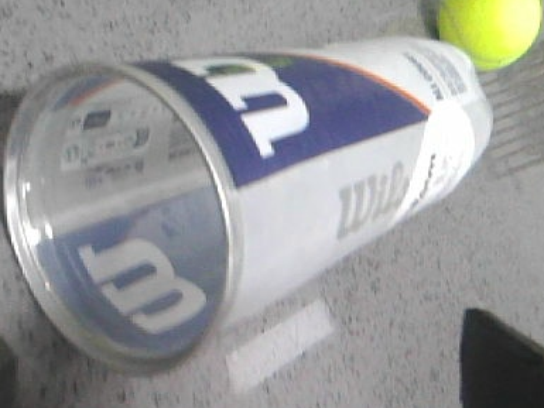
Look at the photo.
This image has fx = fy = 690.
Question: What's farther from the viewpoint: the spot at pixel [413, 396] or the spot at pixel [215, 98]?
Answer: spot at pixel [413, 396]

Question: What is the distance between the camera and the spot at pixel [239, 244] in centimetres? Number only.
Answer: 15.1

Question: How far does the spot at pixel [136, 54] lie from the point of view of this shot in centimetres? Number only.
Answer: 24.9

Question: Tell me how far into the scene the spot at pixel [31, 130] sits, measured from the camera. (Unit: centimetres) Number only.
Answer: 19.1

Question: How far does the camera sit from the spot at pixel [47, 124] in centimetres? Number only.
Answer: 19.5

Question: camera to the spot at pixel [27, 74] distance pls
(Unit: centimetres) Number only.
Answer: 20.9

